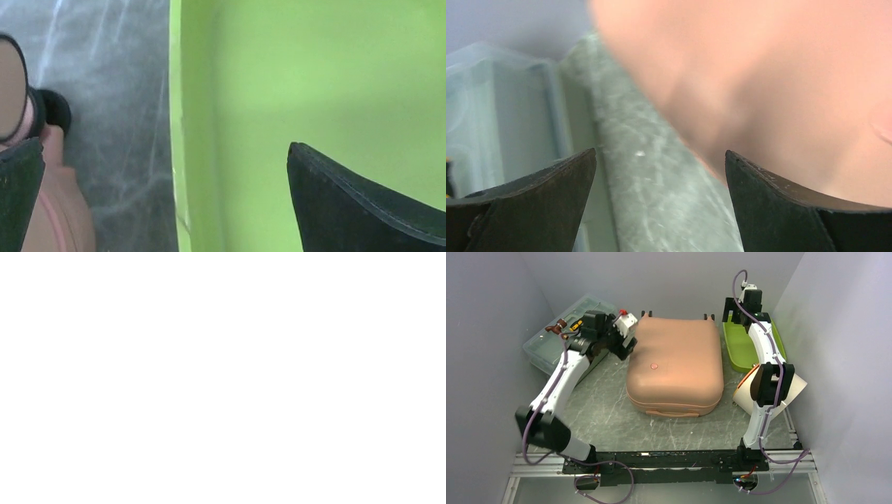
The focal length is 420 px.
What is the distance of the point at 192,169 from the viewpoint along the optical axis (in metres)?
0.303

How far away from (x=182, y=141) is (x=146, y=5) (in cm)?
15.4

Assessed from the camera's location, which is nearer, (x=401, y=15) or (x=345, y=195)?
(x=345, y=195)

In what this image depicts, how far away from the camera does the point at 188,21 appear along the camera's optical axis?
312 mm

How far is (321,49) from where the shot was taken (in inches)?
14.92

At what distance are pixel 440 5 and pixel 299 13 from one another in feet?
0.406

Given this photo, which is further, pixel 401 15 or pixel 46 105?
pixel 401 15

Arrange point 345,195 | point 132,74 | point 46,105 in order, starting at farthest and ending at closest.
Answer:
point 132,74 → point 46,105 → point 345,195

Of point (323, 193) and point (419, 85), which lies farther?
point (419, 85)

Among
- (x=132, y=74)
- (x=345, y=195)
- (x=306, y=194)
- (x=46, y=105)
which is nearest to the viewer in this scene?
(x=345, y=195)

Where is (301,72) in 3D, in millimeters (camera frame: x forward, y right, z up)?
(377, 68, 47)

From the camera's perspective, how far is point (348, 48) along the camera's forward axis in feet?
1.248

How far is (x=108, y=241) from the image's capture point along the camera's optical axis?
35.9cm

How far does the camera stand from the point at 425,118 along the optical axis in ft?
1.242

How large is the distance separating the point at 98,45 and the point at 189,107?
0.124m

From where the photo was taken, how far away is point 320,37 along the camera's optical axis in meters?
0.380

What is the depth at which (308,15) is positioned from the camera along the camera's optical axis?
38.0 centimetres

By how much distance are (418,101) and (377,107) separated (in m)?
0.035

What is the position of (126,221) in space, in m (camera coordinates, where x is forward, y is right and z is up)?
(0.361, -0.084, -0.082)

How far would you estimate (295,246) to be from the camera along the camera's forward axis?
0.366 m

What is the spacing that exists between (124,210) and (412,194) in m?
0.243

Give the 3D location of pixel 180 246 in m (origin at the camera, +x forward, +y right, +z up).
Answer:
(0.283, -0.029, -0.079)

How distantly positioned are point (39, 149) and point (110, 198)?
0.229 m
